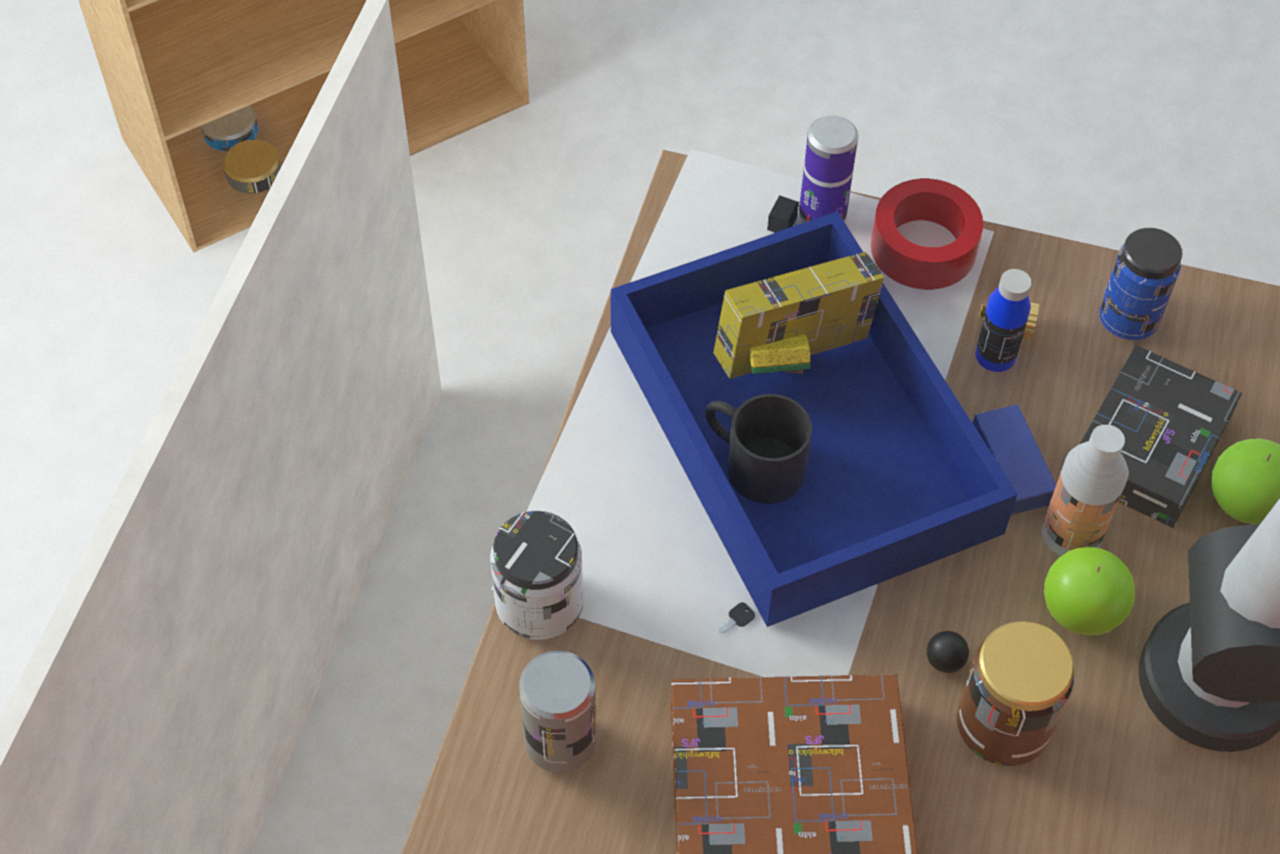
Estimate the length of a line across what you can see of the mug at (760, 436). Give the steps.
True span ≈ 10.6 cm
Edges: (755, 396), (770, 503)
Apparent span = sqrt((770 - 755)^2 + (503 - 396)^2) = 108 px
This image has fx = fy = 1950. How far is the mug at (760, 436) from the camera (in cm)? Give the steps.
Depth = focal length * true span / apparent span = 1950 * 10.6 / 108 = 191.4 cm
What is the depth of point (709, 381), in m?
2.020
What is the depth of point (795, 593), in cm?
183.2
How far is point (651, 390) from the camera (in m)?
1.977
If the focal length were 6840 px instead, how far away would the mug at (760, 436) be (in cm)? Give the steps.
Depth = focal length * true span / apparent span = 6840 * 10.6 / 108 = 671.3 cm
